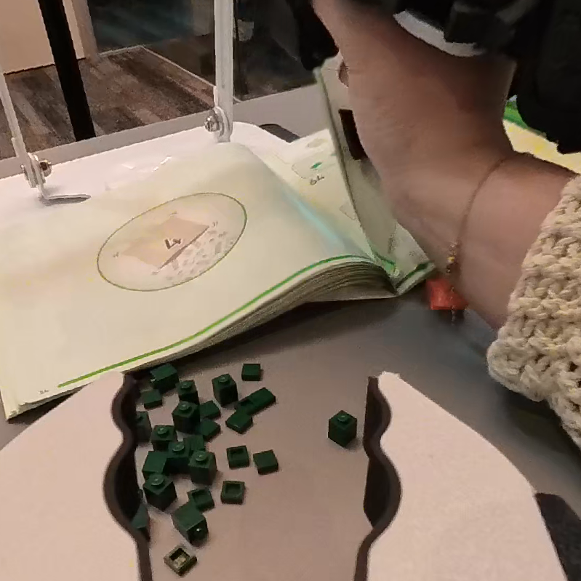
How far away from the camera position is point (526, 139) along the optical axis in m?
0.398

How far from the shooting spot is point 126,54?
3696 millimetres

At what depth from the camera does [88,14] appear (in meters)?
3.556

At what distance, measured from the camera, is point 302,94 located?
1.917 feet

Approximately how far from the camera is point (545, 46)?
0.208 m

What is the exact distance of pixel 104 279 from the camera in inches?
12.04

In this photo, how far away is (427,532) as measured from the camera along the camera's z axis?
80 millimetres

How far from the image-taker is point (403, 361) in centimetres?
26.1
